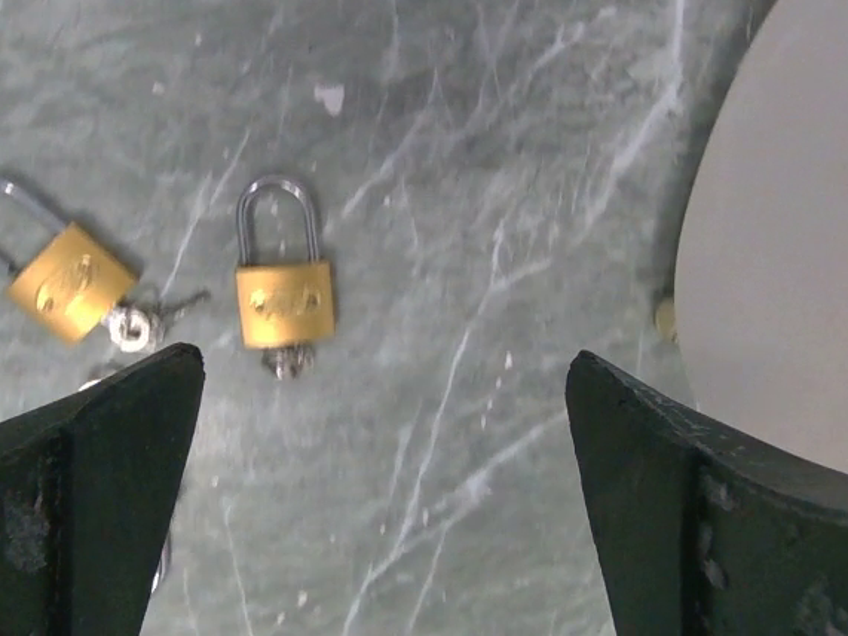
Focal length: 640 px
How far ahead of the fingertips, along the gripper's axis, is the shackle at <268, 183>, in millimetres?
107 mm
The gripper tips — how far from the brass padlock at <281, 290>, in millimetres?
109 mm
Is the shackle at <268, 183> right of the gripper or left of it?
Left
